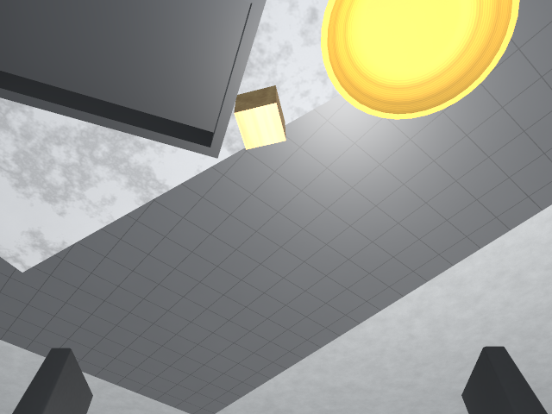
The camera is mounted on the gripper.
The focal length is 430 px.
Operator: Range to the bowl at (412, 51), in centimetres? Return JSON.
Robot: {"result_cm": 21.7}
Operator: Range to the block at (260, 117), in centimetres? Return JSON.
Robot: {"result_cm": 21.8}
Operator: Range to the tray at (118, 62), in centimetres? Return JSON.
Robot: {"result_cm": 21.8}
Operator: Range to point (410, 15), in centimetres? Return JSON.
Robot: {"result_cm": 20.6}
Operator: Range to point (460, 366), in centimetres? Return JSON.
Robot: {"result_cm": 185.6}
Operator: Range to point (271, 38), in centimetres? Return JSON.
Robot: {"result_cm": 21.5}
